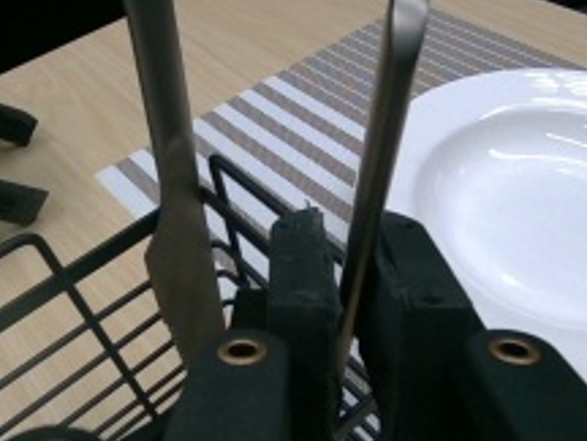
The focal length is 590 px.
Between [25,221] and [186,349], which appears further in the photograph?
[25,221]

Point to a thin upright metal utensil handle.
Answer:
(387, 107)

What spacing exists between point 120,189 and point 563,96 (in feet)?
0.89

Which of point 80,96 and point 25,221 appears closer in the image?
point 25,221

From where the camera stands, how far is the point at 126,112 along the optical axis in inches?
16.69

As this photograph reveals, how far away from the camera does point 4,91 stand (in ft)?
1.51

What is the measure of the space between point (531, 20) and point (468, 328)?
45.0 cm

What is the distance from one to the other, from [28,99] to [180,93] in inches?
14.03

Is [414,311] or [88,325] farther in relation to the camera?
[88,325]

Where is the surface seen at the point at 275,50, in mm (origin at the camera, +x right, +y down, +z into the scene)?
(-14, -133, 461)

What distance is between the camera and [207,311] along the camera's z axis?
183 millimetres

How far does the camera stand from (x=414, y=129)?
33.2 centimetres

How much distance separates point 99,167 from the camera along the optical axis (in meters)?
0.38

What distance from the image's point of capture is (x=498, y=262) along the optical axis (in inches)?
11.52

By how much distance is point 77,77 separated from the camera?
1.519 ft

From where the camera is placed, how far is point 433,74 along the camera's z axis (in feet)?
1.38

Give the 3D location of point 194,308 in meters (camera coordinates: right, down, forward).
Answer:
(-0.030, 0.027, 0.181)

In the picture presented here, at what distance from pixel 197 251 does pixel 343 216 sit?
6.75 inches
